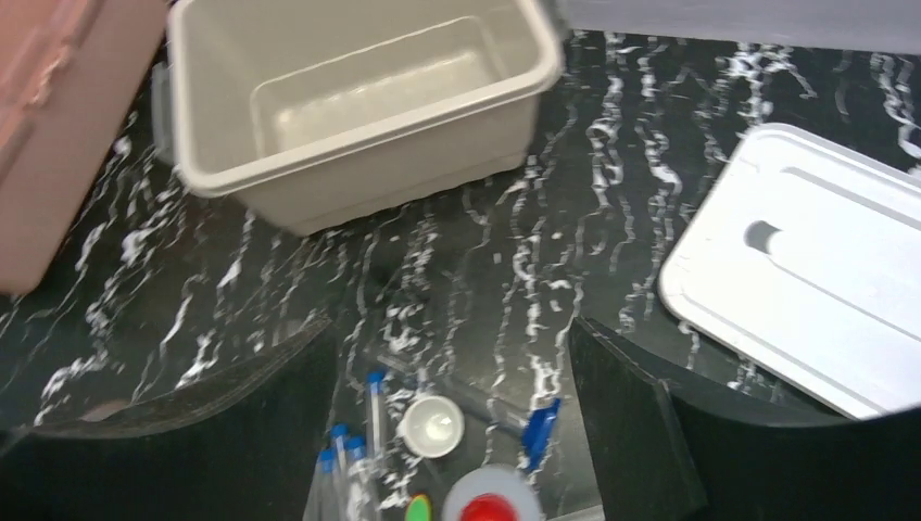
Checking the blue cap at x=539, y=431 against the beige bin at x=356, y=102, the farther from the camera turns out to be the beige bin.
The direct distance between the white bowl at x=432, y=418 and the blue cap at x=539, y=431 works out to 82 mm.
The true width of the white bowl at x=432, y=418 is 49 mm.
